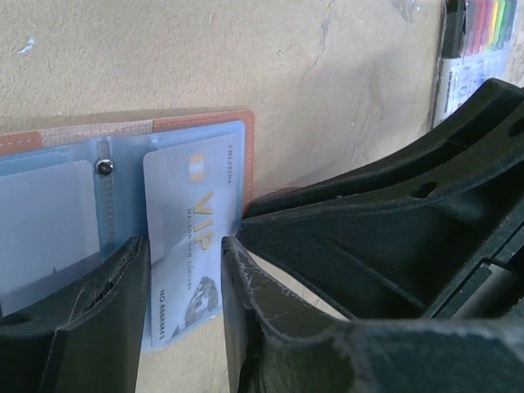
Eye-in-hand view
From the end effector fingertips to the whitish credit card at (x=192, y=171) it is 1.3 in.
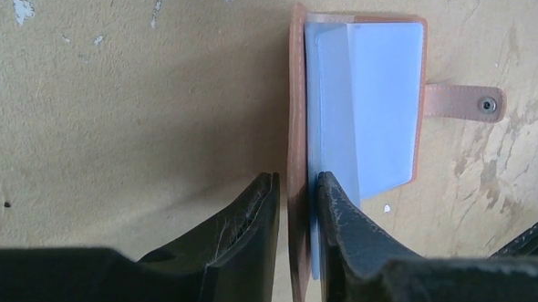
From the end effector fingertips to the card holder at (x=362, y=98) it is 2.6 in.
